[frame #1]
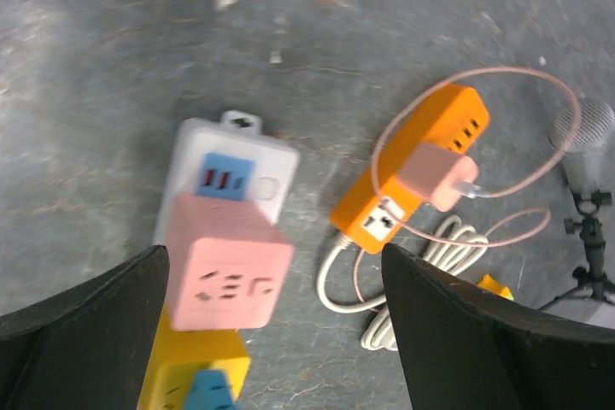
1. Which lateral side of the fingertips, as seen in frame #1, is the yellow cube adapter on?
left
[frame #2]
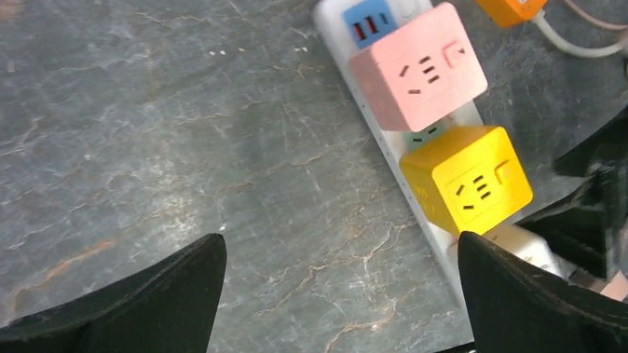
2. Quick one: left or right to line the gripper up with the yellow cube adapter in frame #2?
right
